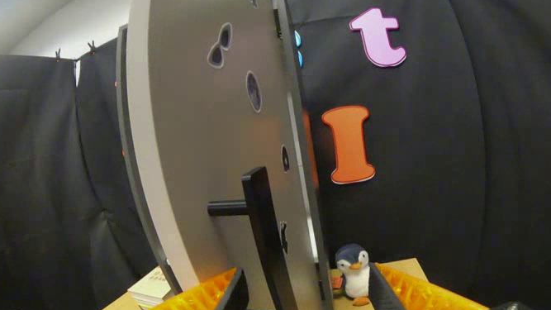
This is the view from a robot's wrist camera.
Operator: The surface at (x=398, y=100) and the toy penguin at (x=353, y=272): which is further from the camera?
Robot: the surface at (x=398, y=100)
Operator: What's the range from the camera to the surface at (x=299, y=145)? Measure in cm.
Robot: approx. 44.1 cm
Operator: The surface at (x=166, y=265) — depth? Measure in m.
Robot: approx. 0.539 m
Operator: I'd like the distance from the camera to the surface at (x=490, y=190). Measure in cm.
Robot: approx. 75.7 cm
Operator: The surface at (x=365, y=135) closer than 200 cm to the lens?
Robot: yes
